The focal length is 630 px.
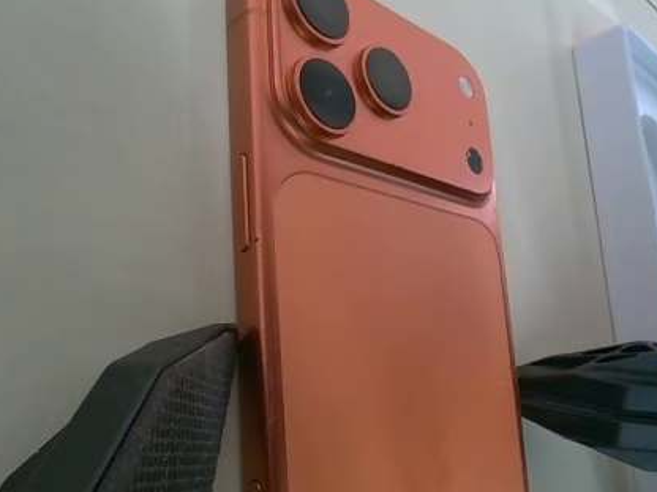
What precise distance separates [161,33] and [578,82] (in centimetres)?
18.4

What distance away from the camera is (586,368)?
0.15 metres

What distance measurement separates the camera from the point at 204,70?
11.7 centimetres

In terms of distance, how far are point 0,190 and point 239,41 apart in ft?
0.17

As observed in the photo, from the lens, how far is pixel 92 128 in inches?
3.99

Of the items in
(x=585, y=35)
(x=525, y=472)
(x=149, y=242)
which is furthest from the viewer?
(x=585, y=35)

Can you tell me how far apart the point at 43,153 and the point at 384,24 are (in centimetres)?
7.9

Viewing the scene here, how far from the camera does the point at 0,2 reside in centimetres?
9.7

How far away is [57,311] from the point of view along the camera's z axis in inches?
3.55

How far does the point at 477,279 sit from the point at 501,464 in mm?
44

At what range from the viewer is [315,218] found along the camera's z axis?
0.11 meters

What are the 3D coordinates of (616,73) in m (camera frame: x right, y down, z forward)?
(0.113, -0.068, 0.236)

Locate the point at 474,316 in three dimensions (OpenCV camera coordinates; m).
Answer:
(0.035, 0.017, 0.144)

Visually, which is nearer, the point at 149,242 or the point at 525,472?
the point at 149,242

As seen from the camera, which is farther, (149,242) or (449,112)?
(449,112)

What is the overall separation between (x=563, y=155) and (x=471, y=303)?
10.2 cm

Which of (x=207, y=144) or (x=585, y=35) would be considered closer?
(x=207, y=144)

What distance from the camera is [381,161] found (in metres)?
0.13

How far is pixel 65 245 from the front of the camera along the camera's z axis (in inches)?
3.70

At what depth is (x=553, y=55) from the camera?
0.23 m

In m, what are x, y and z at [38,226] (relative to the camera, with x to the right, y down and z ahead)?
(-0.041, -0.003, 0.092)

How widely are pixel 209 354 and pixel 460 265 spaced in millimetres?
74

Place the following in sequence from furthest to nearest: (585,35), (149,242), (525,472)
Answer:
(585,35) > (525,472) > (149,242)
